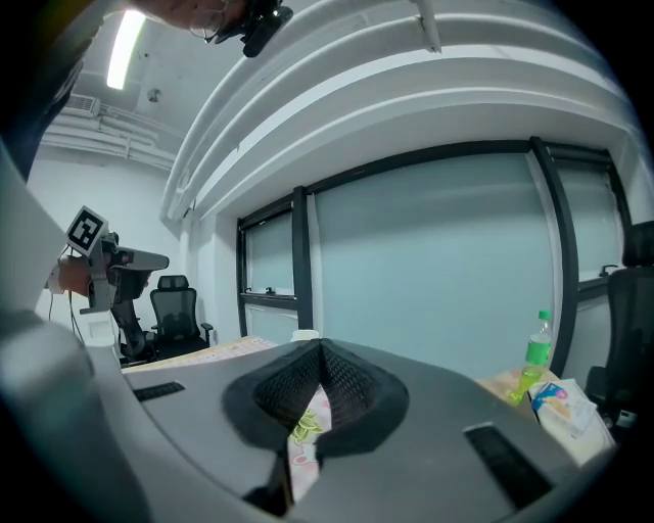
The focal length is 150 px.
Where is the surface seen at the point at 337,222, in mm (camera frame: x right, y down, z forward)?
(90, -269, 1032)

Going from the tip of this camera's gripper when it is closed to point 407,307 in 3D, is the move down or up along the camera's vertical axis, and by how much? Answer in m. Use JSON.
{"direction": "down", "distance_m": 0.206}

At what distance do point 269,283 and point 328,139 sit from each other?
1224 mm

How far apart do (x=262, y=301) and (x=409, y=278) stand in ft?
3.946

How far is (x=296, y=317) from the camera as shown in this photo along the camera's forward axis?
45.21 inches

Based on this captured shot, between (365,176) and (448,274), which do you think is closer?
(448,274)

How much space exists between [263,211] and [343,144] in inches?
37.89

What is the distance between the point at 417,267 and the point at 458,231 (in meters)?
0.294

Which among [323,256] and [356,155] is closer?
[356,155]

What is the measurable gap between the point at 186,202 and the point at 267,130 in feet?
4.189

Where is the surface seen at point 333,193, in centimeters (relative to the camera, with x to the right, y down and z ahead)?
(6.5, -48.9, 105.5)

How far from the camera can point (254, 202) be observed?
1.280 meters

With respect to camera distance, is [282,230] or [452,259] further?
[282,230]

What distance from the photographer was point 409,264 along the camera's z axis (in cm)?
79.1

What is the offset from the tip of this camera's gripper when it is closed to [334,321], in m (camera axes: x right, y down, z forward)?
(0.076, 0.358, 0.917)

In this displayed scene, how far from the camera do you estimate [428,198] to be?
2.414ft

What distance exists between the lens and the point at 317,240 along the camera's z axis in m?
1.110

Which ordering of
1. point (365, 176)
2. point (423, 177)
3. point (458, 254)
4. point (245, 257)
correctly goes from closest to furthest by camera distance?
point (458, 254) < point (423, 177) < point (365, 176) < point (245, 257)

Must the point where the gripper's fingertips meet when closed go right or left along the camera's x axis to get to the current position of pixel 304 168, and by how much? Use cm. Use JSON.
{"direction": "left", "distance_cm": 12.4}

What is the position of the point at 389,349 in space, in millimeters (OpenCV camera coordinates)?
(394, 534, 820)

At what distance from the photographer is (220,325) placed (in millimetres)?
1334

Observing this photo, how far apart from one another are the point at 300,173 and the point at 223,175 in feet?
2.465

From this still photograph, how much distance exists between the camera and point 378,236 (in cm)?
88.6

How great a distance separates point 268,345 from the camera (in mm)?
705

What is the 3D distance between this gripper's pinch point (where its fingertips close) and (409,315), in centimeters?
86.1

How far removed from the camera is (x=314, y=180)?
1046 millimetres

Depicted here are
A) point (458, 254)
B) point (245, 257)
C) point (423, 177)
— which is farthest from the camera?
point (245, 257)
